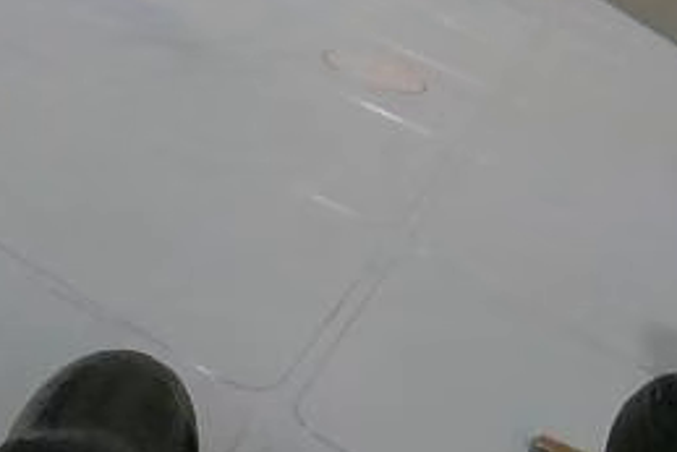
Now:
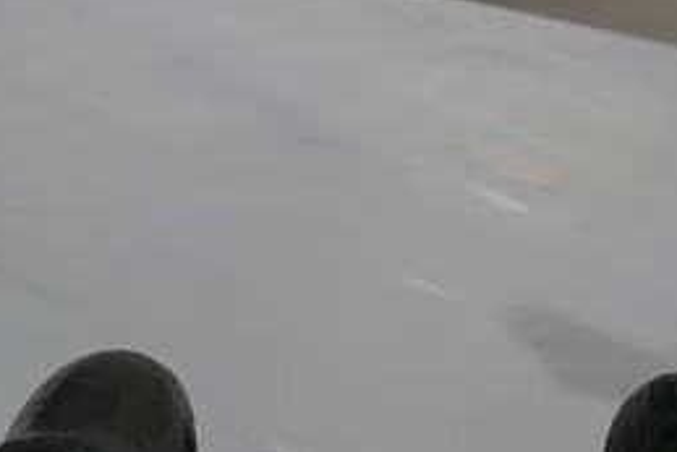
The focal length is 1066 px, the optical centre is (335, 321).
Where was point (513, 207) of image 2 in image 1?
[380, 110]
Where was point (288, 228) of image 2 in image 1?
[151, 121]
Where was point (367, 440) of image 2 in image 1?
[221, 308]
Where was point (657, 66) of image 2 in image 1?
out of view
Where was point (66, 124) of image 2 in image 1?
out of view
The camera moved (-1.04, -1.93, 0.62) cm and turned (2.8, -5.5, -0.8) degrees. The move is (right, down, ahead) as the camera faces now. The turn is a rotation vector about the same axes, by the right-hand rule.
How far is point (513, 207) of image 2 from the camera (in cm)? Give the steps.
In image 1: (380, 110)
Lens distortion: small
With the camera's turn undone = (380, 110) rotated by (-2.8, 5.5, 0.8) degrees = (485, 163)
Disparity in y = 163 − 207 = -44 px
Pixels from centre = 163 − 321 = -158 px
Depth = (focal length × move down − pixels from centre × move ahead) / disparity = (1066 × (-1.93) − (-158) × 0.62) / (-44) = (-2057.38 − (-97.96)) / (-44) = -1959.42 / (-44) = 44.5 cm
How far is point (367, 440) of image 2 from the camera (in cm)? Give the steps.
In image 1: (221, 308)
Lens distortion: small
With the camera's turn undone = (221, 308) rotated by (-2.8, 5.5, 0.8) degrees = (324, 359)
Disparity in y = 359 − 440 = -81 px
Pixels from centre = 359 − 321 = 38 px
Depth = (focal length × move down − pixels from centre × move ahead) / disparity = (1066 × (-1.93) − 38 × 0.62) / (-81) = (-2057.38 − 23.56) / (-81) = -2080.94 / (-81) = 25.7 cm
